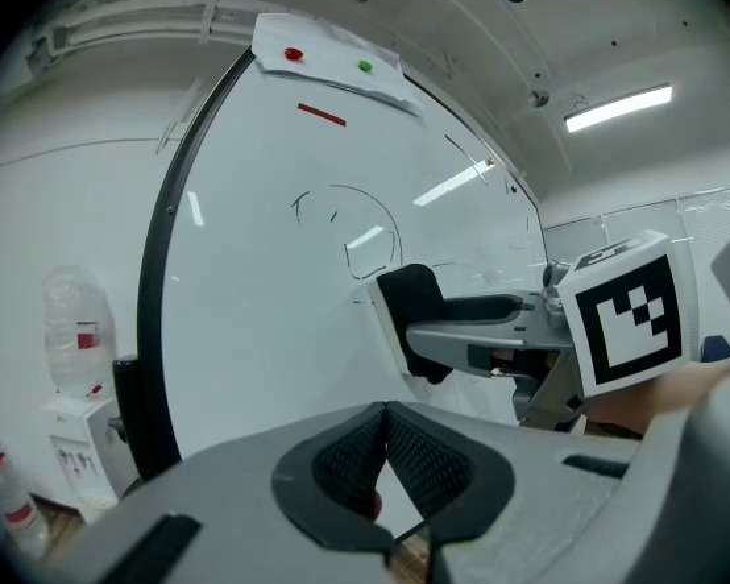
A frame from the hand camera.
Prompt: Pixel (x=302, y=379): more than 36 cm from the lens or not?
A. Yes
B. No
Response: B

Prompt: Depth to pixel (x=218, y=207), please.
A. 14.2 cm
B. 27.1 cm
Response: A

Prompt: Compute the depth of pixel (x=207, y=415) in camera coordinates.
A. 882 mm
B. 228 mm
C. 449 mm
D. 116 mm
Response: D

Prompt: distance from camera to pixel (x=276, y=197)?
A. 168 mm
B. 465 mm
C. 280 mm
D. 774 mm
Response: A

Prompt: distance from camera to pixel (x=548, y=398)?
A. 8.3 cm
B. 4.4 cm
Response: A

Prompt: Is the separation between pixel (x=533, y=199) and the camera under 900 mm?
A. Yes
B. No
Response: B

